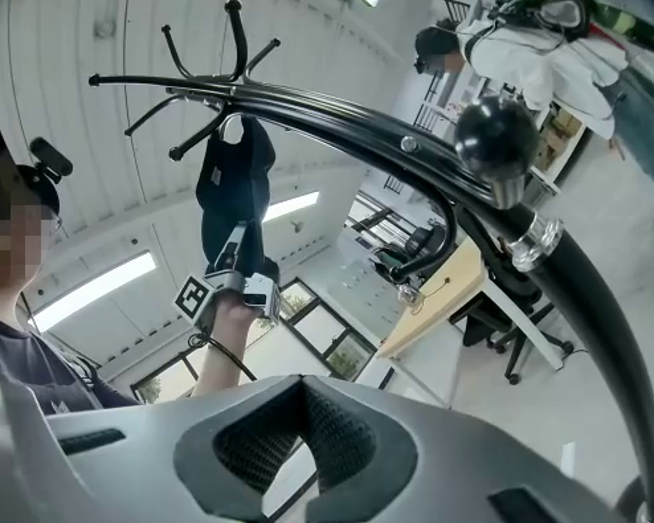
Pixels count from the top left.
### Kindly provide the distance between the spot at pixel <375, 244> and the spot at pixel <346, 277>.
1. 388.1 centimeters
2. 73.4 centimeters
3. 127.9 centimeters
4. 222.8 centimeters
4

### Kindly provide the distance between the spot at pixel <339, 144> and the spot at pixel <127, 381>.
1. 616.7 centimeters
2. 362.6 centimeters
2

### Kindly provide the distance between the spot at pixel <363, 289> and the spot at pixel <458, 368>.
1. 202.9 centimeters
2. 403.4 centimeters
1

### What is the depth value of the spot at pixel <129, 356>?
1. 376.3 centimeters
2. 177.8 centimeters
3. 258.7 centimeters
2

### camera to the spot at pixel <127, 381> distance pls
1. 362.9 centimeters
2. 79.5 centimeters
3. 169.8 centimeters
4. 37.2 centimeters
3

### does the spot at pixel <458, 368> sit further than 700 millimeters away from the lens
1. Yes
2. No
1

